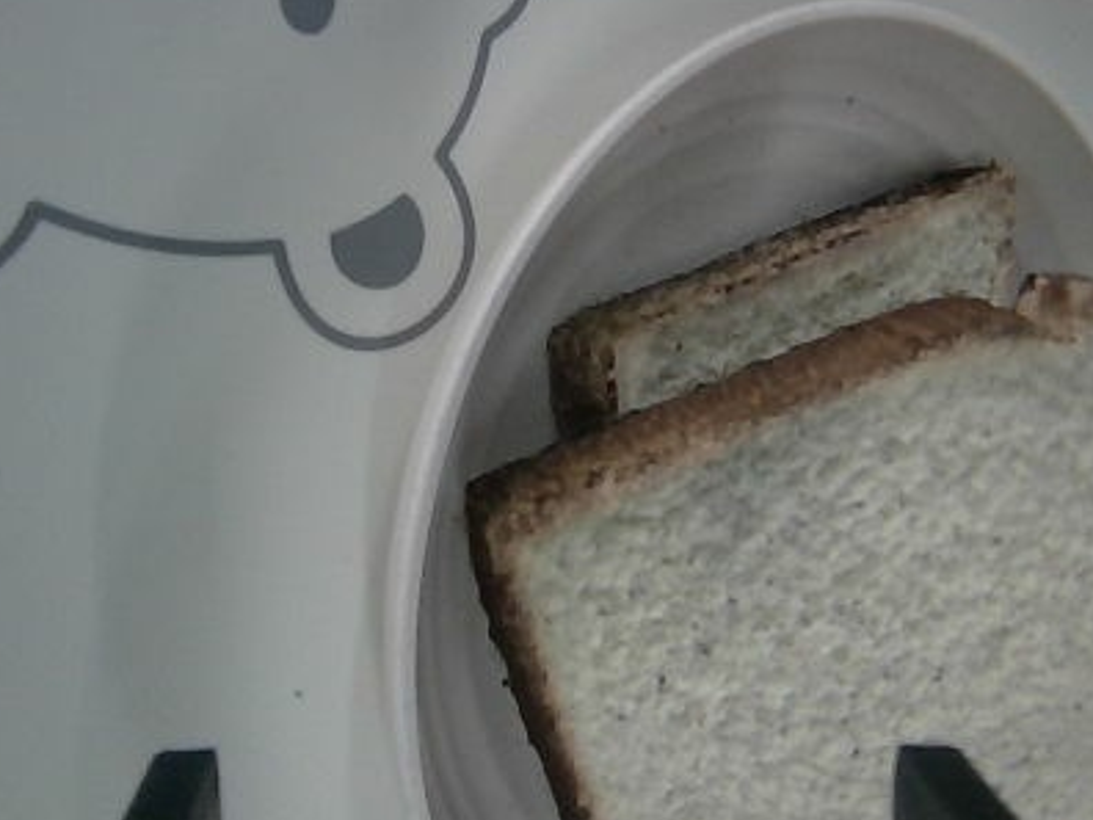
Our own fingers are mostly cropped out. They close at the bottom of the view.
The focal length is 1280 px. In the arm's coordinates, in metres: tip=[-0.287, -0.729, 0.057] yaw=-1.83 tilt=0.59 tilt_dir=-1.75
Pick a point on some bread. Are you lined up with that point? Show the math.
Bread: at (967, 525)
Going straight down, the gripper lands at: (347, 685)
Error right in the picture ≈ 0.094 m
Error up in the picture ≈ 0.022 m
Picture right, in the arm's axes = (cos(yaw), sin(yaw)) = (cos(-1.83), sin(-1.83)) = (-0.256, -0.967)
Picture up, in the arm's axes = (-sin(yaw), cos(yaw)) = (0.967, -0.256)
Move = error right × picture right + error up × picture up = 0.094 × (-0.256, -0.967) + 0.022 × (0.967, -0.256) = (-0.003, -0.097) m
Target = tip + move = (-0.287, -0.729) + (-0.003, -0.097) = (-0.290, -0.826) m
Distance to move = √((-0.003)² + (-0.097)²) = 0.097 m
Lined up (within 0.02 m)? 0.097 ≥ 0.02, so no
